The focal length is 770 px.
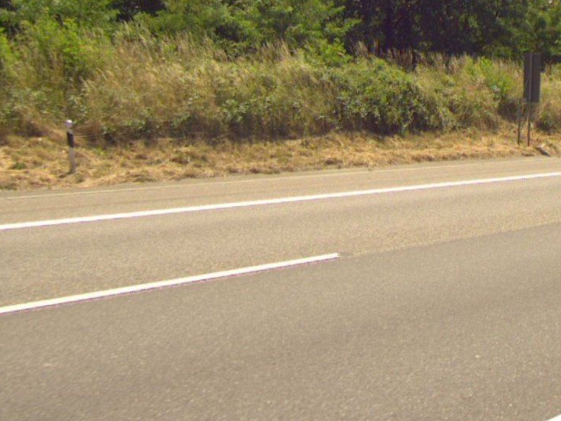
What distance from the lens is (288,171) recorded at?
53.7ft

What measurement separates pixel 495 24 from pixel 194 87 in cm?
2347

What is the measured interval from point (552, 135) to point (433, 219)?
1675cm

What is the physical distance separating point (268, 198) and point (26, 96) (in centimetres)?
643

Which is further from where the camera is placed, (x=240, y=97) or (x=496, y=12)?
(x=496, y=12)

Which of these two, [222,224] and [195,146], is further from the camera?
[195,146]

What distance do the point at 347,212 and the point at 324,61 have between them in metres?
13.1

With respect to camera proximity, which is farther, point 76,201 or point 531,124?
point 531,124

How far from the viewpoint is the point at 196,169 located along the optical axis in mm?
15616

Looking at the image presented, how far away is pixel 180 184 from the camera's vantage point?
1430cm

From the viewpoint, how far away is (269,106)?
19439 millimetres

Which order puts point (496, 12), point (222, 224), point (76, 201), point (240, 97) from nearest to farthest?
point (222, 224) → point (76, 201) → point (240, 97) → point (496, 12)

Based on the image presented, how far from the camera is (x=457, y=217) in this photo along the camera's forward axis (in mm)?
9849

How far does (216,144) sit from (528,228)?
9.70 metres

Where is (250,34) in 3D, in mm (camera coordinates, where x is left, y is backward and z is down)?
(1079, -27515, -6099)

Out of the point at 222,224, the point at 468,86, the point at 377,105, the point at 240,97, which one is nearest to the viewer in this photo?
the point at 222,224

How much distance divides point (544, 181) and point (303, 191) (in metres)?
4.61

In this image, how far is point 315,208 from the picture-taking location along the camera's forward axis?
35.3ft

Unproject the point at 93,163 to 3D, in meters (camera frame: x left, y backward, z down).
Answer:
(3.57, -15.13, -0.90)

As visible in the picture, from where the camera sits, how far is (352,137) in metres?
20.0

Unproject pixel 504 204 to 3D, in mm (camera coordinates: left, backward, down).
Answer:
(-3242, -11061, -76)

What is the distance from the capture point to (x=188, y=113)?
17.5 metres

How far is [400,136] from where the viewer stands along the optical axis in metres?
21.0
